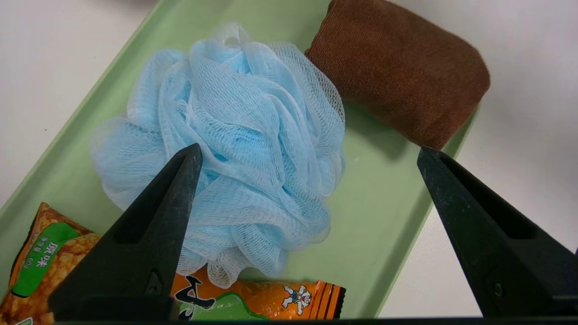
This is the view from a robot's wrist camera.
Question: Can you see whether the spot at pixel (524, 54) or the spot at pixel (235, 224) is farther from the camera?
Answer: The spot at pixel (524, 54)

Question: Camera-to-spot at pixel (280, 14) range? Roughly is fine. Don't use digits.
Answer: Twenty-five centimetres

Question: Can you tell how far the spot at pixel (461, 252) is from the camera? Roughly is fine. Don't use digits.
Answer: Nine centimetres

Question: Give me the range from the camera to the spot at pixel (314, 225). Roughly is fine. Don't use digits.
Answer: Fourteen centimetres

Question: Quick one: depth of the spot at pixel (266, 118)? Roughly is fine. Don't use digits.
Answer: Twelve centimetres

